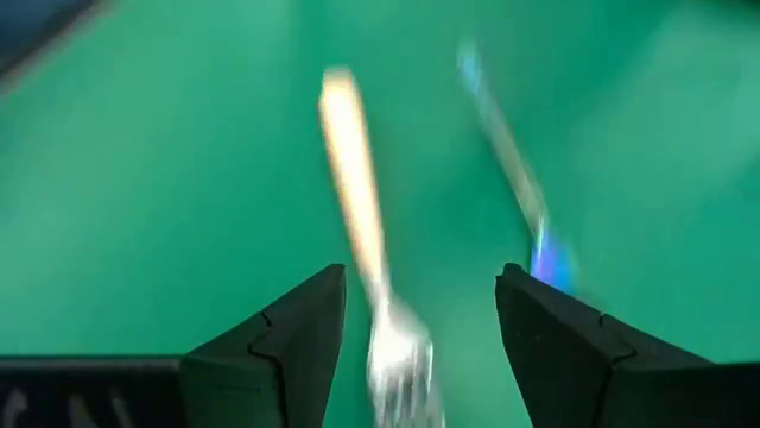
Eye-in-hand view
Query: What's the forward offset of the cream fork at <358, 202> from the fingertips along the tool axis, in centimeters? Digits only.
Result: 9.5
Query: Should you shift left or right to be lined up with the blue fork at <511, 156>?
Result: right
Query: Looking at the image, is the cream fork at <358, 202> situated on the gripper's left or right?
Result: left
